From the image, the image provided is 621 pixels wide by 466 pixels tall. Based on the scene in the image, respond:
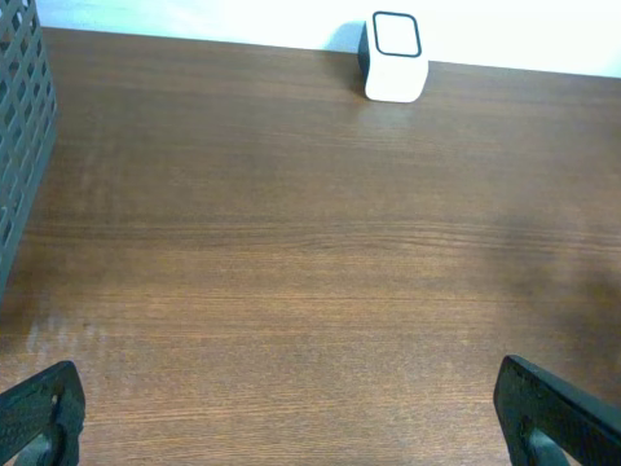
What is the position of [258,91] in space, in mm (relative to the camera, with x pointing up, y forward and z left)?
(211, 623, 79)

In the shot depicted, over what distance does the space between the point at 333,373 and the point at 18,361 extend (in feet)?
0.878

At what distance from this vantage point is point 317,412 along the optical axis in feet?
1.170

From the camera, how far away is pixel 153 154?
507 millimetres

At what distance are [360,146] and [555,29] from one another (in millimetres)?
463

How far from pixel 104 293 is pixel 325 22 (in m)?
0.552

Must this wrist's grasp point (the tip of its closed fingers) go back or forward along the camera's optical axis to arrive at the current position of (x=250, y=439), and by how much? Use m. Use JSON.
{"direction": "forward", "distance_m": 0.239}

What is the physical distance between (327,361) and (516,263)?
0.266 meters

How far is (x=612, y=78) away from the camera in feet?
2.744

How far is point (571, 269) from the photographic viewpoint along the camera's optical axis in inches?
19.98

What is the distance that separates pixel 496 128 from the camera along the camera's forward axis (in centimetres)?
66.5

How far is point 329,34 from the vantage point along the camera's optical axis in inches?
27.92

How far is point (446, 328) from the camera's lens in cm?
42.9

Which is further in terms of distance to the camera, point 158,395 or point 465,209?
point 465,209

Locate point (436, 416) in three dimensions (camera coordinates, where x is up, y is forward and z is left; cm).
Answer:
(-16.1, 37.3, -11.1)

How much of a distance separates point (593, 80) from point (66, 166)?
3.013 feet

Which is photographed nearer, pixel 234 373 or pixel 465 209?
pixel 234 373

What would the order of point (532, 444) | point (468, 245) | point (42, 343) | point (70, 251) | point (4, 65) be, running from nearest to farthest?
point (532, 444), point (4, 65), point (42, 343), point (70, 251), point (468, 245)

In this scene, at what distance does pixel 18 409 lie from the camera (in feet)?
0.245

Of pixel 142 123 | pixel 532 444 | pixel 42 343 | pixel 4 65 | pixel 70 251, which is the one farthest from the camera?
pixel 142 123

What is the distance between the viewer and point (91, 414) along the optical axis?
323 mm

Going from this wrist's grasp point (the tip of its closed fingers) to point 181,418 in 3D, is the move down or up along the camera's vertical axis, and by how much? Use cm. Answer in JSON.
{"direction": "down", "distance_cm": 11.6}

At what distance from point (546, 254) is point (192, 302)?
418 millimetres

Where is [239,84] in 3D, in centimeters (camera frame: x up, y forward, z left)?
(22.2, 62.5, 10.6)

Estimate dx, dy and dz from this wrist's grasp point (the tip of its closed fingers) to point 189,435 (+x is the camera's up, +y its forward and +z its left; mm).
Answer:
(-127, 233, 91)

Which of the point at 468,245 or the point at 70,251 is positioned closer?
the point at 70,251

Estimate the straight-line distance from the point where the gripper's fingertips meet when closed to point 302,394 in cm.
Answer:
28.9
